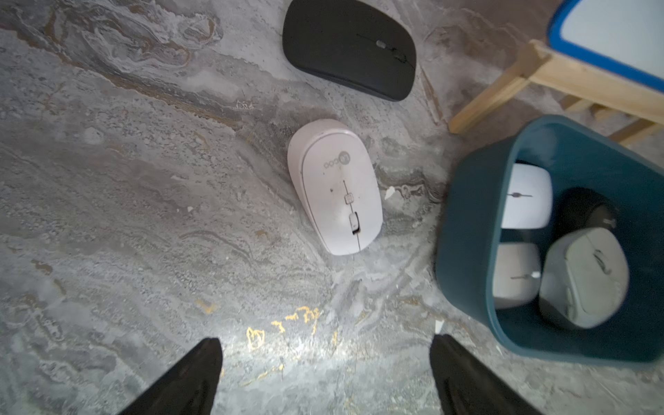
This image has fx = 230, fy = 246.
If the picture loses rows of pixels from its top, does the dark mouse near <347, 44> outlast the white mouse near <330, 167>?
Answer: no
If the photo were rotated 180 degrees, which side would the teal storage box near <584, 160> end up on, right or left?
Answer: left
